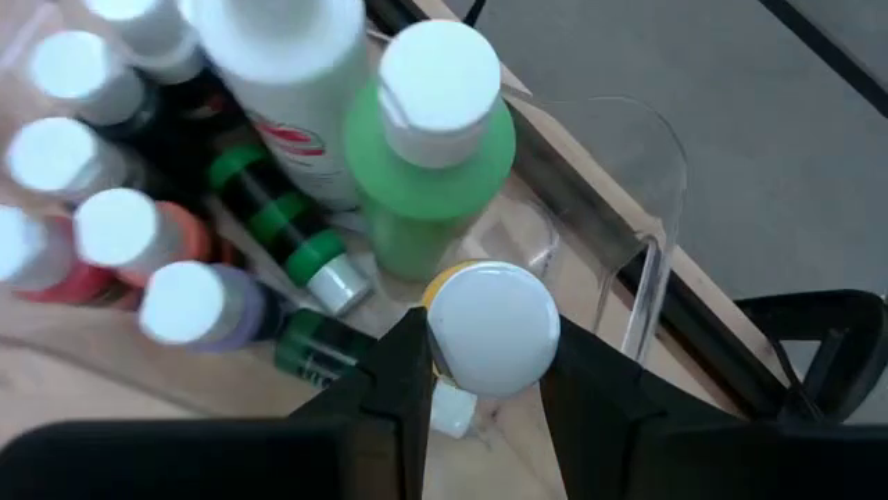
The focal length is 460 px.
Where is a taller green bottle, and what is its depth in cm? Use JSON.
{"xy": [430, 127], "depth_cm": 10.4}
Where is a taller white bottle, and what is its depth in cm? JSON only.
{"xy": [285, 46], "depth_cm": 13.0}
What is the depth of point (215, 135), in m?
0.233
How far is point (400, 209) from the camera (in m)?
0.130
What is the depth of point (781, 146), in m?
1.260
